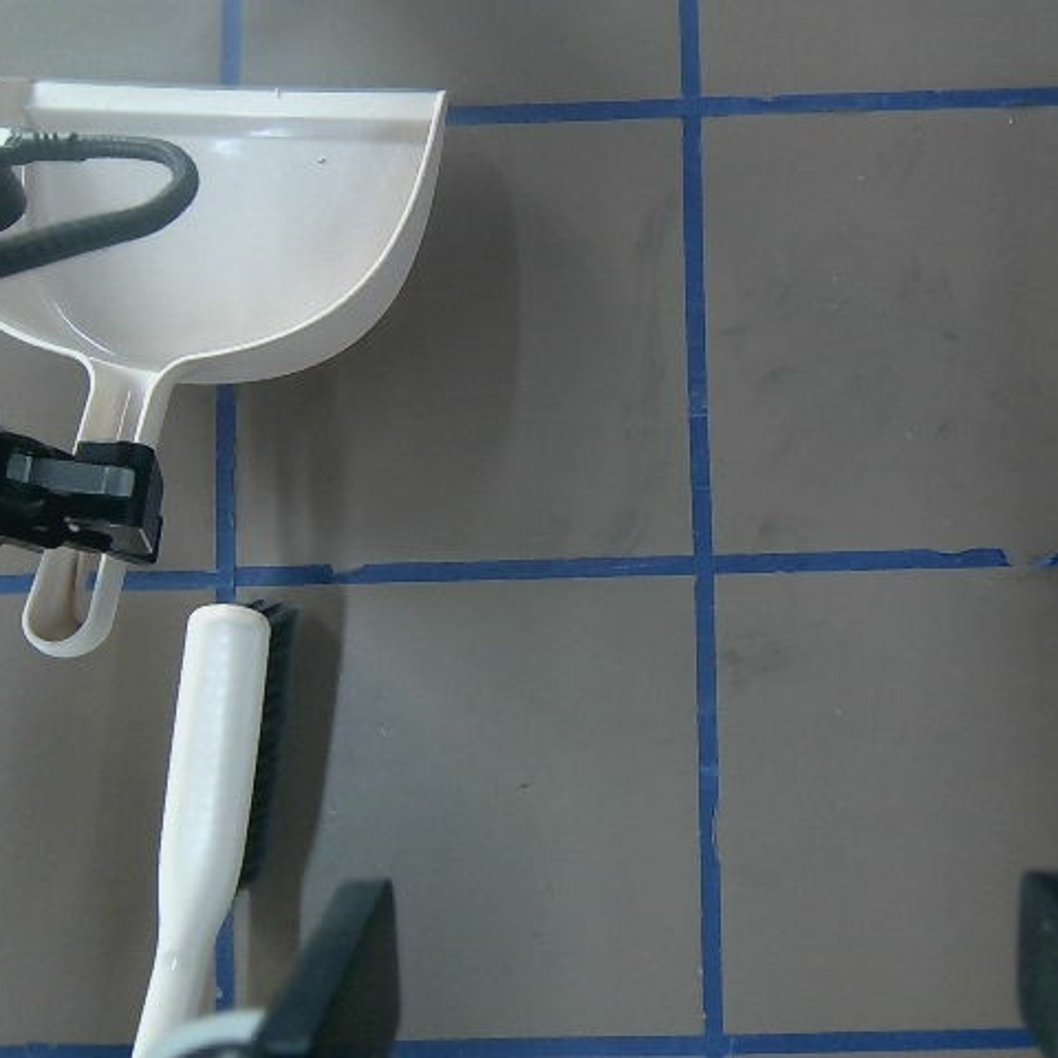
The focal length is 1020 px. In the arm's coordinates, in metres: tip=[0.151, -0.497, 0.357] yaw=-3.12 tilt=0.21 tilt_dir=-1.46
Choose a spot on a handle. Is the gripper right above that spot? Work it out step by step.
Handle: pixel (65, 622)
Going straight down, the gripper lands at: (668, 724)
Offset right in the picture ≈ -0.250 m
Offset up in the picture ≈ 0.052 m
Picture right, in the arm's axes = (cos(yaw), sin(yaw)) = (cos(-3.12), sin(-3.12)) = (-1.000, -0.022)
Picture up, in the arm's axes = (-sin(yaw), cos(yaw)) = (0.022, -1.000)
Move = offset right × picture right + offset up × picture up = -0.250 × (-1.000, -0.022) + 0.052 × (0.022, -1.000) = (0.251, -0.046) m
Target = tip + move = (0.151, -0.497) + (0.251, -0.046) = (0.402, -0.543) m
Distance to move = √(0.251² + (-0.046)²) = 0.255 m
Lined up (within 0.02 m)? 0.255 ≥ 0.02, so no
